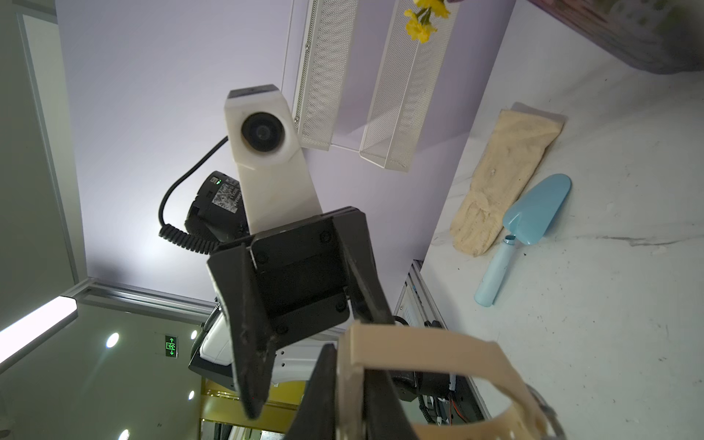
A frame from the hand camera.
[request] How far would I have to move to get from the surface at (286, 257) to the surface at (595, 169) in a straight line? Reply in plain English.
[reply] About 0.339 m, straight-line.
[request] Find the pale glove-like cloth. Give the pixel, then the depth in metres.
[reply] (502, 172), 0.411 m
